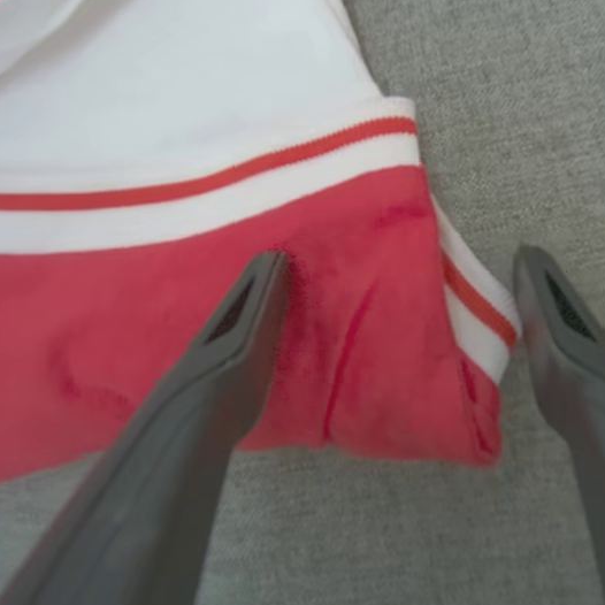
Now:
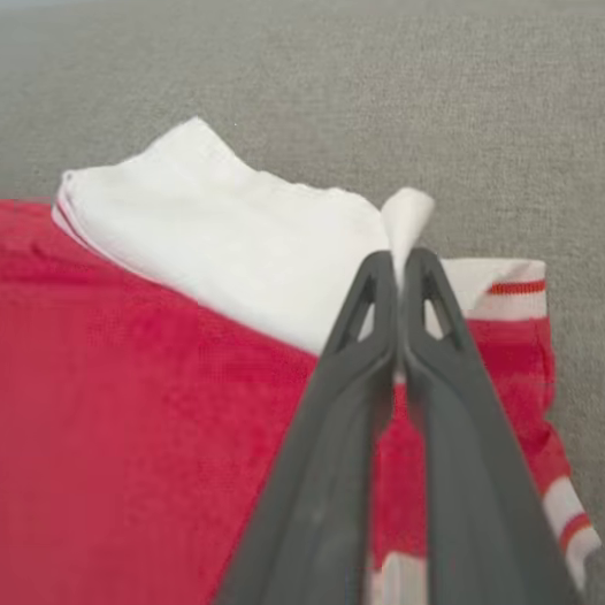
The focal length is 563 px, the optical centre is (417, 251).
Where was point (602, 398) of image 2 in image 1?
out of view
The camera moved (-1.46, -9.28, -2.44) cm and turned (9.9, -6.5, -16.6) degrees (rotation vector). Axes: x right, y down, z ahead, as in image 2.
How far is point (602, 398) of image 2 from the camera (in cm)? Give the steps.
Same point in image 1: out of view, so can't triangulate
Depth by eye ≈ 16.7 cm
